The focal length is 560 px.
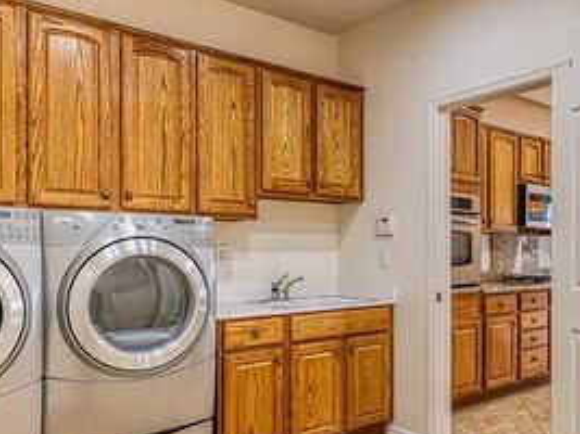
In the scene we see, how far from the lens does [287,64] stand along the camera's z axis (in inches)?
150

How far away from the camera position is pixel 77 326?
239 cm

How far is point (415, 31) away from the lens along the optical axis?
3274 mm

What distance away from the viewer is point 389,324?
335cm

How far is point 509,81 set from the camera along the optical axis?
2660 millimetres

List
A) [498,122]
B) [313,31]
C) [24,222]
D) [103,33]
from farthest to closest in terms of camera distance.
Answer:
1. [498,122]
2. [313,31]
3. [103,33]
4. [24,222]

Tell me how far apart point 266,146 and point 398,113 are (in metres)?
0.82

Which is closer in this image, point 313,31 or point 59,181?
point 59,181

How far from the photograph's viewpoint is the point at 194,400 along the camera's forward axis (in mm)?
2640

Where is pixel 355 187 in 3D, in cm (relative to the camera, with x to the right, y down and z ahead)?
(46, -18, 362)

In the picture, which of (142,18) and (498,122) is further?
(498,122)

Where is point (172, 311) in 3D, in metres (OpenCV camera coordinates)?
(-0.49, 0.44, 2.68)

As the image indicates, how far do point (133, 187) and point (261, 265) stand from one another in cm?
104

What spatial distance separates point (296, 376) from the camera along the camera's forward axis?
3036 mm

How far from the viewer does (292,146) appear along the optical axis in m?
3.40

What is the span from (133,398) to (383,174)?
1894 mm

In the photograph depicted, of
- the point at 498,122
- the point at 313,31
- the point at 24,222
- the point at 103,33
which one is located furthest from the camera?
the point at 498,122

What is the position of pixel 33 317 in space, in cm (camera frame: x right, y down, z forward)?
(-91, 39, 231)

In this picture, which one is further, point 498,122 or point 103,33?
point 498,122

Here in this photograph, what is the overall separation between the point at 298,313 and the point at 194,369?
0.65 metres

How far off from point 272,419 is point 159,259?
1.05 m

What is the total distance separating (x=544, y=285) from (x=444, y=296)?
2.02m

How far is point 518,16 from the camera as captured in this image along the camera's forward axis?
2639 millimetres
